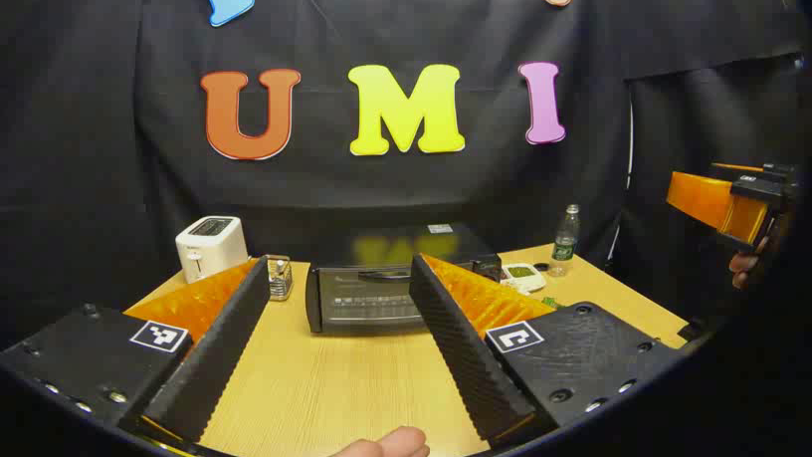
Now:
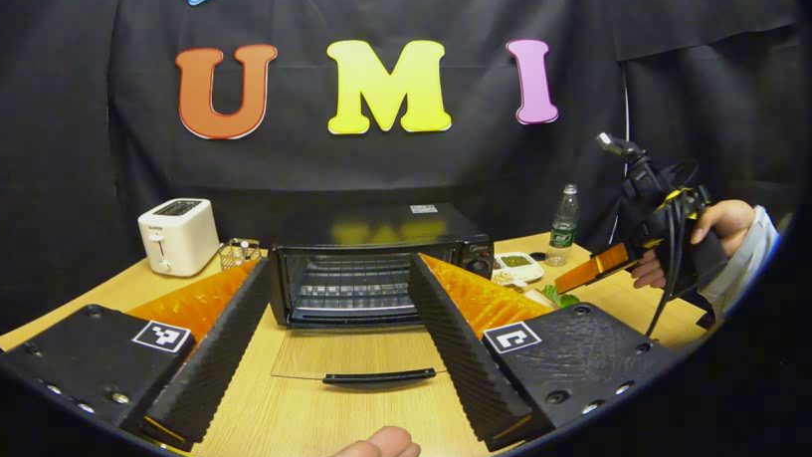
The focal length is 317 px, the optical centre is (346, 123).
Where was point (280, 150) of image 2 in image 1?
[304, 170]
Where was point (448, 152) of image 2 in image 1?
[461, 172]
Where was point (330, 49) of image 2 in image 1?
[351, 73]
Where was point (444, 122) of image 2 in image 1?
[458, 144]
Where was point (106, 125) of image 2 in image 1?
[133, 145]
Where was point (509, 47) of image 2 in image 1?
[521, 70]
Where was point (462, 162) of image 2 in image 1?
[474, 181]
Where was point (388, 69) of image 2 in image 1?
[406, 92]
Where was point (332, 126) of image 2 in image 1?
[354, 148]
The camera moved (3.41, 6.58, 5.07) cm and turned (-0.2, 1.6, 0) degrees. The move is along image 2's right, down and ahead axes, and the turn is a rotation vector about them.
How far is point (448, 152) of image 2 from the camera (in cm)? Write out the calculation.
In image 1: (461, 172)
Lens distortion: too large to triangulate
Depth ≈ 81.4 cm
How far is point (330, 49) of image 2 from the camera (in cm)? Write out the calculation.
In image 1: (351, 73)
Lens distortion: too large to triangulate
Depth ≈ 84.8 cm
